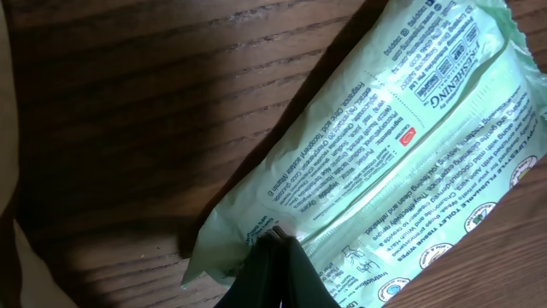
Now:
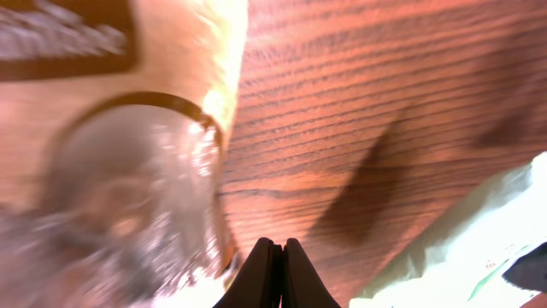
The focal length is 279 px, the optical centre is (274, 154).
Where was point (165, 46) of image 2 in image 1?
out of view
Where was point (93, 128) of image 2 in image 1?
out of view
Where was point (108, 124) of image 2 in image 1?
out of view
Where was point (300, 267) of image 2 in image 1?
on the gripper
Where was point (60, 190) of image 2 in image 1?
out of view
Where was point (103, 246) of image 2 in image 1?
out of view
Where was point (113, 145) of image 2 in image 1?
out of view
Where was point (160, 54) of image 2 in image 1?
out of view
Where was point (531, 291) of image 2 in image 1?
out of view
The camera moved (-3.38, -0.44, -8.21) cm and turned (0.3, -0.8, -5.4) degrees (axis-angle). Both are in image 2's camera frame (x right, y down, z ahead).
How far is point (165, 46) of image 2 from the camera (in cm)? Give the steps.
Match in image 1: out of view, so can't triangulate
Estimated depth ≈ 11.2 cm
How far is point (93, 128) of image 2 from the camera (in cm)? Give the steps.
Match in image 1: out of view, so can't triangulate
Estimated depth ≈ 11.2 cm
